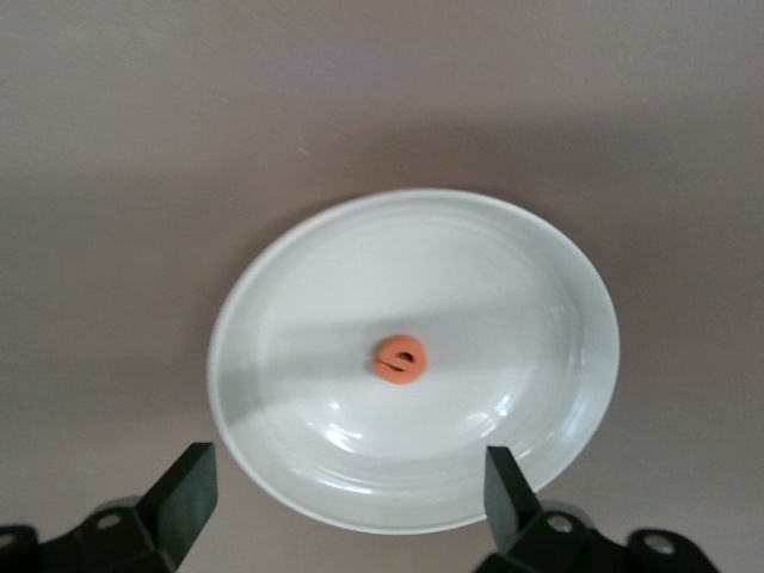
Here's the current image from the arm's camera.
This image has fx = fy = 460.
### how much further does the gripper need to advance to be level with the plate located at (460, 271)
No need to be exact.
7 cm

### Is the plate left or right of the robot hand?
right

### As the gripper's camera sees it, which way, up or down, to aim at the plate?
up

